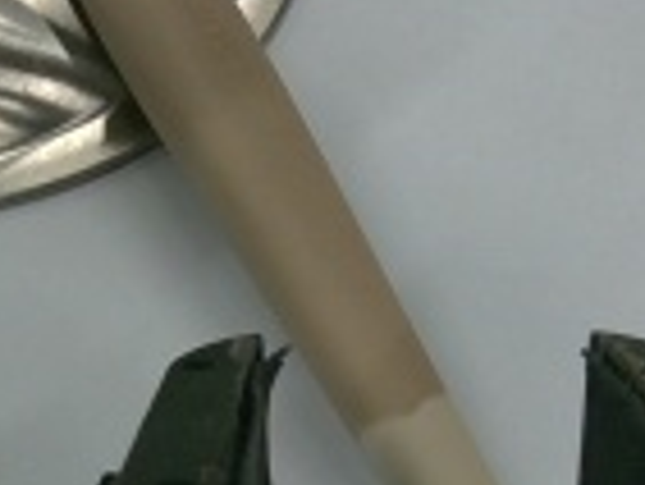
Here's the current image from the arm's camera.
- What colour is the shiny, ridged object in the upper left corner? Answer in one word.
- Silver
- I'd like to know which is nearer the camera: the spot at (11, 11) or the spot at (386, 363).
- The spot at (386, 363) is the nearer one.
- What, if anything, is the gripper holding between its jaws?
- Nothing; the jaws are open.
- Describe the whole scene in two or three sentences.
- A smooth tan rod with a paler end runs diagonally across a plain, light surface. At the upper left, part of a shiny metal object with a curved rim and ridges is visible beside the rod. Two dark gripper jaws reach in from the bottom edge, spaced apart on either side of the rod's lower end.
